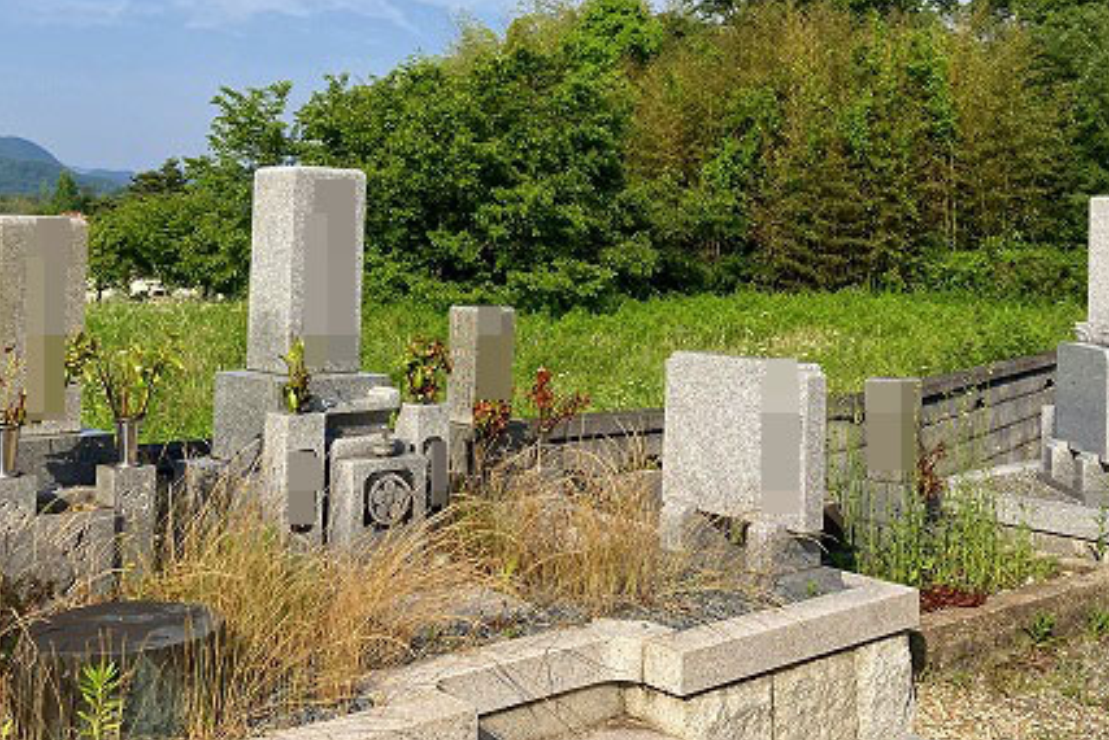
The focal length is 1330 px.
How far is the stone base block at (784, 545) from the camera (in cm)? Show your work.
Edge pixels: (745, 548), (822, 548)
Actual span: about 34.5 cm
Span in the image = 822 - 745 = 77 px
Depth = focal length * actual span / span in the image = 1330 * 34.5 / 77 = 595.9 cm
